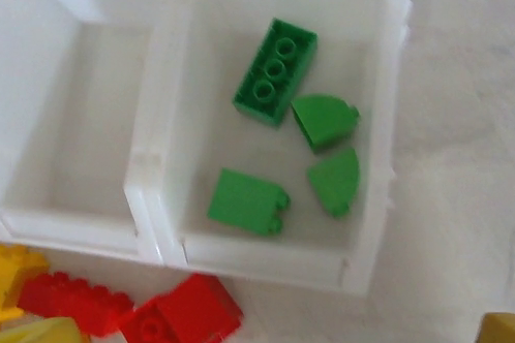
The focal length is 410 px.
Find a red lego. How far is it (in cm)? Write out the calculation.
Pixel: (56, 294)
Edge pixels: (24, 285), (121, 318)
Span in the image = √((121 - 24)² + (318 - 285)²) = 102 px
True span ≈ 6.8 cm
Distance = focal length × true span / span in the image = 410 × 6.8 / 102 = 27.3 cm
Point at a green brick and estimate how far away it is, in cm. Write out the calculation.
Pixel: (283, 57)
Edge pixels: (254, 117), (298, 27)
Span in the image = √((298 - 254)² + (117 - 27)²) = 100 px
True span ≈ 6.6 cm
Distance = focal length × true span / span in the image = 410 × 6.6 / 100 = 27.1 cm
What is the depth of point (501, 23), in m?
0.271
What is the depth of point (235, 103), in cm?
26.0
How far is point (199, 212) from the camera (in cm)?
24.7
